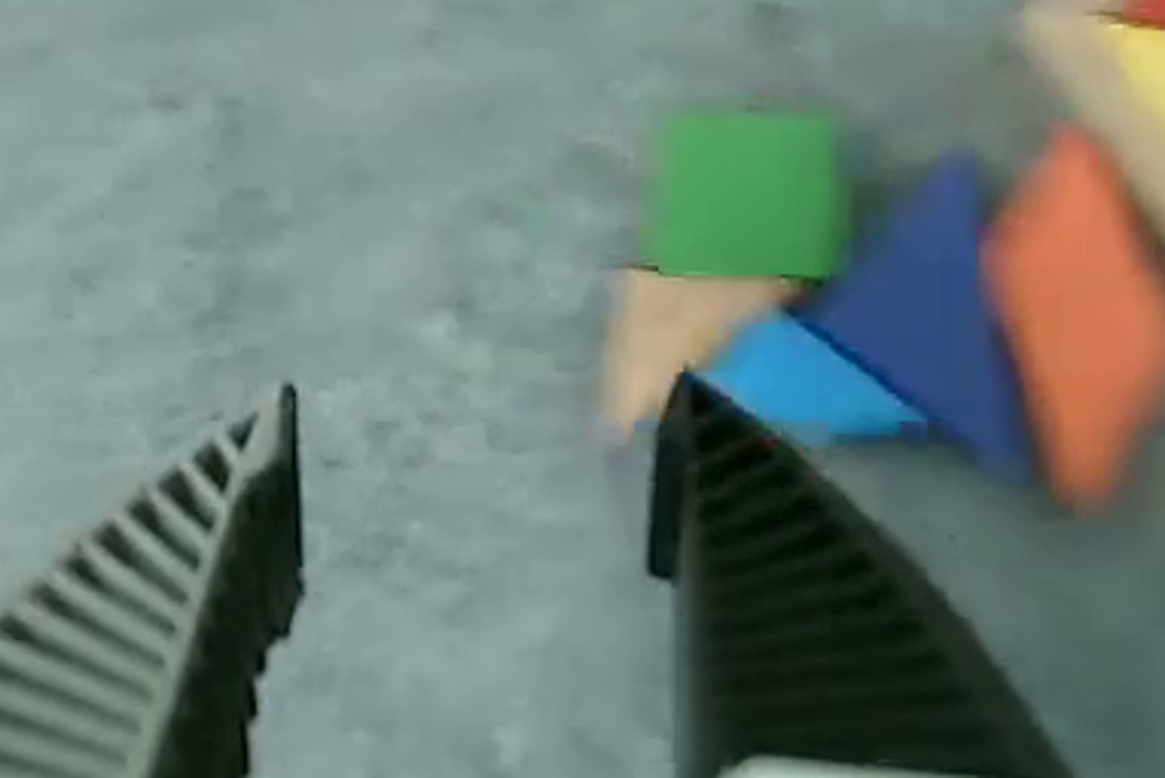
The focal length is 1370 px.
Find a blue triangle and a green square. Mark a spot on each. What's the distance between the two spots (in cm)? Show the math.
Blue triangle: at (782, 373), depth ≈ 25.0 cm
Green square: at (748, 205), depth ≈ 26.1 cm
Offset in the image plane ≈ 3.0 cm
Depth offset = 26.1 - 25.0 = 1.1 cm
Distance = sqrt(offset in the image plane^2 + depth offset^2) = sqrt(3.0^2 + 1.1^2) = 3.2 cm
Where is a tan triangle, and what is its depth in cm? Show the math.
Pixel: (672, 321)
Opposite edges: (626, 269), (705, 362)
Size in pixels = sqrt((705 - 626)^2 + (362 - 269)^2) = 122 px
Real size ≈ 2.3 cm
Distance from the camera = focal length * real size / size in pixels = 1370 * 2.3 / 122 = 25.8 cm
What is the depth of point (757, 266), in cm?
25.6
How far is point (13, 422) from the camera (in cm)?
30.4
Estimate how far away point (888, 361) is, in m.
0.243
